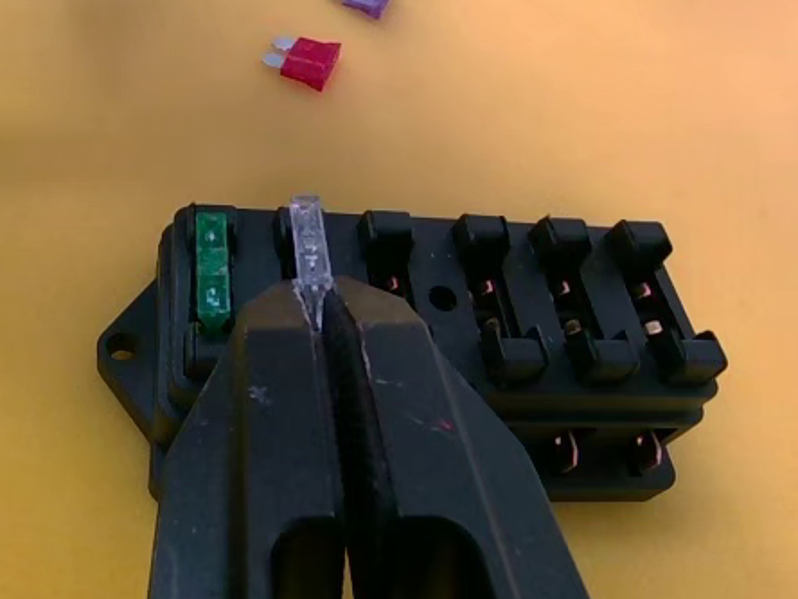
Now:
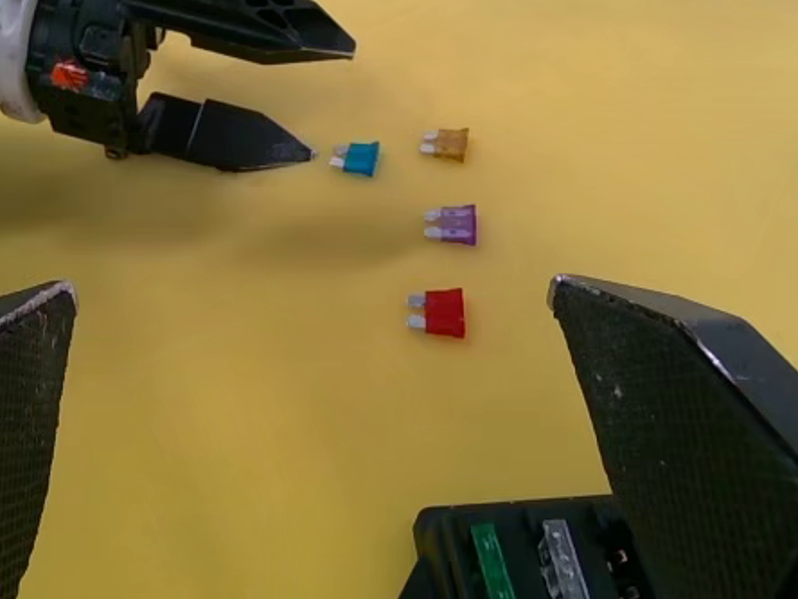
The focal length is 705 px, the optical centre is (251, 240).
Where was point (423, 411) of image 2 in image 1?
[239, 139]
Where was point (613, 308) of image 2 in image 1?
on the gripper
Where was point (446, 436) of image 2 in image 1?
[254, 168]
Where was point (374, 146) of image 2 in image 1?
out of view
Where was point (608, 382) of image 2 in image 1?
on the gripper
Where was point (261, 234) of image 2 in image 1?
out of view
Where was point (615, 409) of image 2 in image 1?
on the gripper
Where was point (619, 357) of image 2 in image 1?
on the gripper
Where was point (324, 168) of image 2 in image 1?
out of view
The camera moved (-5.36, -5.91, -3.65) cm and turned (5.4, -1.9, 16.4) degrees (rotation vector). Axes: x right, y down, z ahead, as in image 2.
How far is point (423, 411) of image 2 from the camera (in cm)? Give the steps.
In image 1: (239, 139)
Lens distortion: small
Without the rotation = (239, 139) rotated by (-5.4, 1.9, -16.4) degrees = (244, 209)
Parallax in y = 209 - 411 = -202 px
Pixels from centre = 209 - 240 = -31 px
Depth = (focal length · move down - pixels from centre · move ahead) / parallax = (705 · (-5.91) - (-31) · (-3.65)) / (-202) = (-4166.55 - 113.15) / (-202) = -4279.7 / (-202) = 21.2 cm
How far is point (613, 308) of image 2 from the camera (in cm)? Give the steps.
In image 1: it moves with the camera, so can't triangulate
Estimated depth ≈ 8.9 cm
